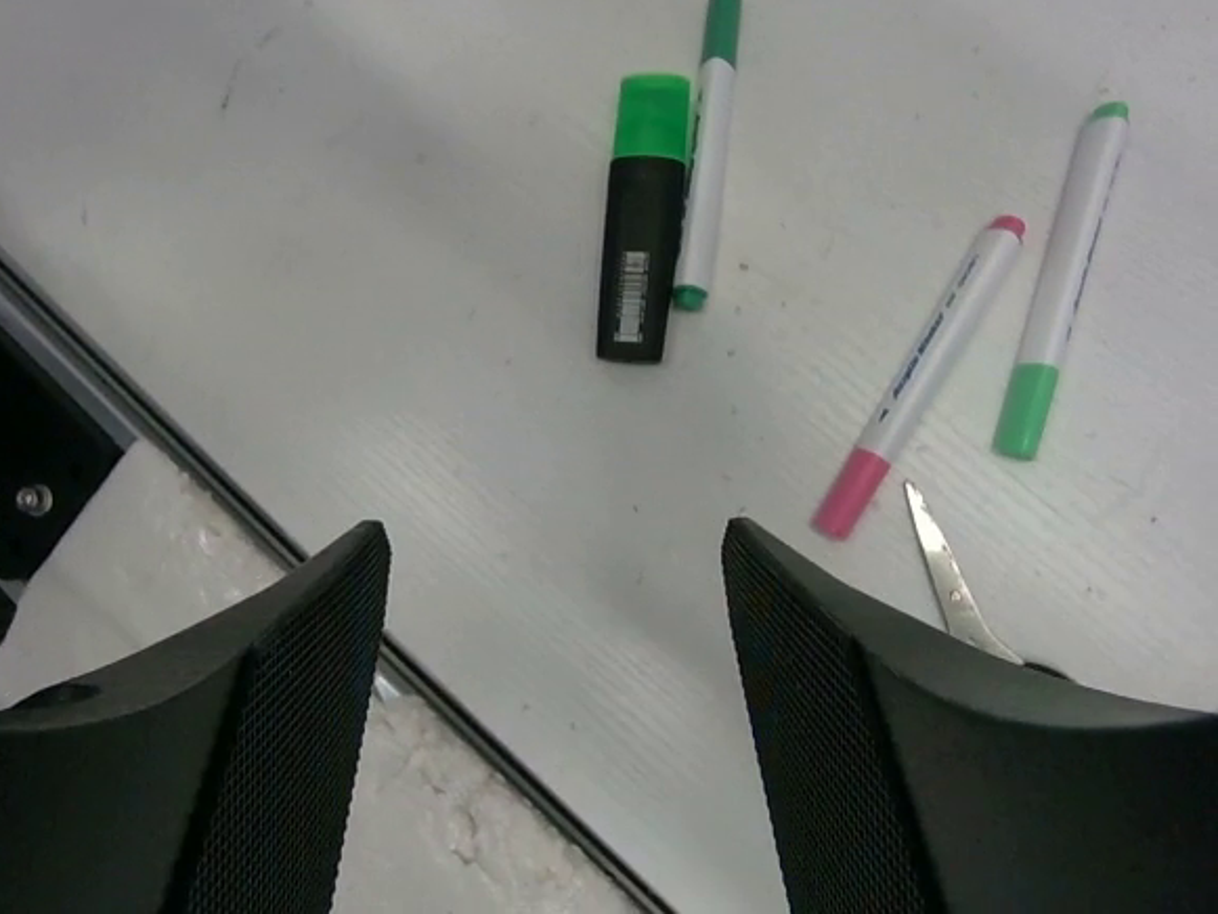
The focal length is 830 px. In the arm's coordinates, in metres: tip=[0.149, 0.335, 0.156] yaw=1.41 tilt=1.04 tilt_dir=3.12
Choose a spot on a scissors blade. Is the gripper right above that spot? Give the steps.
Scissors blade: pixel (957, 577)
Spot straight below the gripper: (656, 534)
Error right in the image ≈ 0.098 m
Error up in the image ≈ -0.015 m
Image right, in the arm's axes = (cos(yaw), sin(yaw)) = (cos(1.41), sin(1.41)) = (0.160, 0.987)
Image up, in the arm's axes = (-sin(yaw), cos(yaw)) = (-0.987, 0.160)
Move = error right × image right + error up × image up = 0.098 × (0.160, 0.987) + (-0.015) × (-0.987, 0.160) = (0.030, 0.094) m
New position = tip + move = (0.149, 0.335) + (0.030, 0.094) = (0.179, 0.429) m
Distance to move = √(0.030² + 0.094²) = 0.099 m
Lined up (within 0.02 m)? 0.099 ≥ 0.02, so no
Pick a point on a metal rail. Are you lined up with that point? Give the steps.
Metal rail: pixel (149, 443)
Spot straight below the gripper: (656, 534)
Error right in the image ≈ -0.204 m
Error up in the image ≈ 0.037 m
Image right, in the arm's axes = (cos(yaw), sin(yaw)) = (cos(1.41), sin(1.41)) = (0.160, 0.987)
Image up, in the arm's axes = (-sin(yaw), cos(yaw)) = (-0.987, 0.160)
Move = error right × image right + error up × image up = -0.204 × (0.160, 0.987) + 0.037 × (-0.987, 0.160) = (-0.069, -0.195) m
New position = tip + move = (0.149, 0.335) + (-0.069, -0.195) = (0.080, 0.140) m
Distance to move = √((-0.069)² + (-0.195)²) = 0.207 m
Lined up (within 0.02 m)? 0.207 ≥ 0.02, so no
